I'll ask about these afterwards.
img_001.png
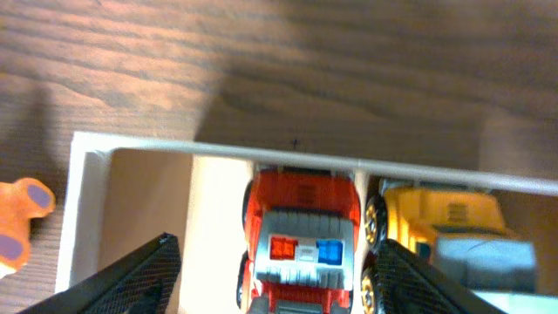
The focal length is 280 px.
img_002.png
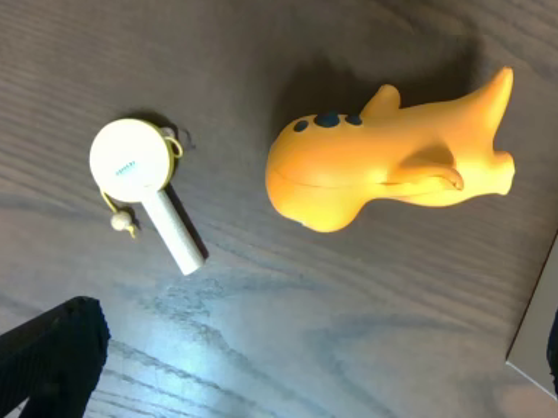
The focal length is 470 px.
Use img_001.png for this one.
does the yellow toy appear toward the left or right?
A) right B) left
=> B
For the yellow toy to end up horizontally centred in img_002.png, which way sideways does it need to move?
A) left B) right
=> A
